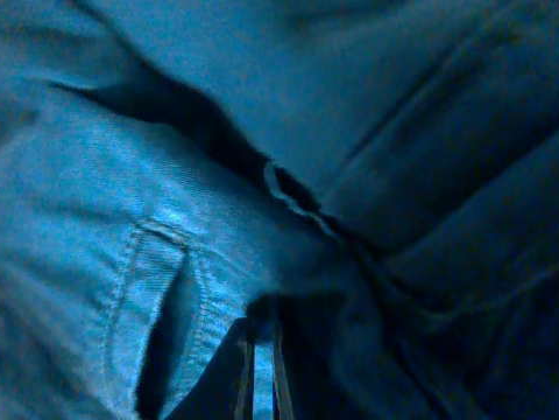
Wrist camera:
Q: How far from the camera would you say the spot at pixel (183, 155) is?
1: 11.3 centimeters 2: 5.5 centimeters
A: 1: 11.3 centimeters
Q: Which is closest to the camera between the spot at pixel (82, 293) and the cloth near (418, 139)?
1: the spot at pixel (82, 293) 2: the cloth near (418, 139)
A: 2: the cloth near (418, 139)
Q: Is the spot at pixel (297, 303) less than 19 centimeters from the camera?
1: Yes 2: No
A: 1: Yes
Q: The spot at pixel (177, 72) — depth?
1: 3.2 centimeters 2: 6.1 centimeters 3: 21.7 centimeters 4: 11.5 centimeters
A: 4: 11.5 centimeters
